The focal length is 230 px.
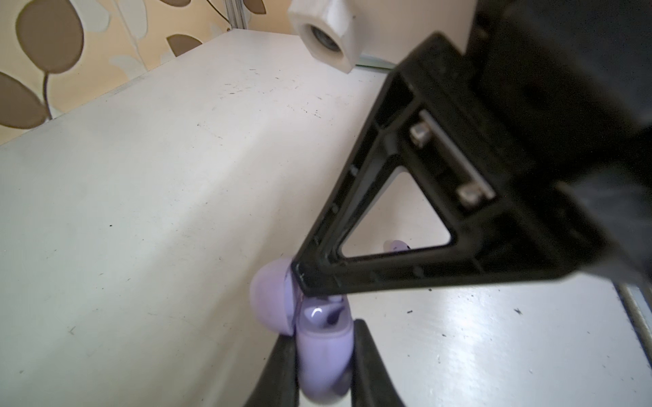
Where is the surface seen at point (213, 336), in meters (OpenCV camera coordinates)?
(-0.082, 0.091, 0.165)

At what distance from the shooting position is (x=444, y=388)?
14.6cm

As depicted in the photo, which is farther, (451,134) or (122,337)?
(122,337)

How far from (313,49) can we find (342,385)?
13.8 cm

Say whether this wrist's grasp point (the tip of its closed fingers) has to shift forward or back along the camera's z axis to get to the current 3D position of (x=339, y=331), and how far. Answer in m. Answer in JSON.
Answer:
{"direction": "back", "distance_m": 0.020}

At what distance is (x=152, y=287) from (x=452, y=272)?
223 millimetres

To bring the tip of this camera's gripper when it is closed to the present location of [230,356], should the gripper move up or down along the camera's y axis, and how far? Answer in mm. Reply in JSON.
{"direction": "down", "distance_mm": 49}

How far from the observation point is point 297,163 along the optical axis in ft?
0.927

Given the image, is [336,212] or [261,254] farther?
[261,254]

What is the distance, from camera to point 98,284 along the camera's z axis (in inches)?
7.45

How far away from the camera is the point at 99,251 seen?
0.683ft

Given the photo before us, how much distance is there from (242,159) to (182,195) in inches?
3.10

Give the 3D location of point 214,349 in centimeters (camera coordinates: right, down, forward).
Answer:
(-7.8, 9.7, 16.0)

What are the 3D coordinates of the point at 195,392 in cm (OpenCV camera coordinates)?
(-8.3, 11.4, 14.5)

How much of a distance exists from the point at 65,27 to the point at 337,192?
22.56 inches

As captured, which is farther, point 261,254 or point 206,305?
point 261,254

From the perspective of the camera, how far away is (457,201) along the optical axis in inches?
2.48

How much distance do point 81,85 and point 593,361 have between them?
2.358 feet

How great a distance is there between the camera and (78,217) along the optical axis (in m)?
0.233

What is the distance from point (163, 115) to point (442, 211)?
1.405 feet

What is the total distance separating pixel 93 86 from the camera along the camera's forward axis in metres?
0.412

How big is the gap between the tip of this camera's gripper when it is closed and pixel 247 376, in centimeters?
9.5

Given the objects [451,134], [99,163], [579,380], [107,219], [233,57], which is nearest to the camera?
[451,134]

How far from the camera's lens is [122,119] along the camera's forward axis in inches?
13.82

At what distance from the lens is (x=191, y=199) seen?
0.809ft

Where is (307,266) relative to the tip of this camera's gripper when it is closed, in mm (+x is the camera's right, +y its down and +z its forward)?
(-6, -27, -5)

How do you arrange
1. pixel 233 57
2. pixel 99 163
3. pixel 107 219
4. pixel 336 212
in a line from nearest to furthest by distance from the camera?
pixel 336 212, pixel 107 219, pixel 99 163, pixel 233 57
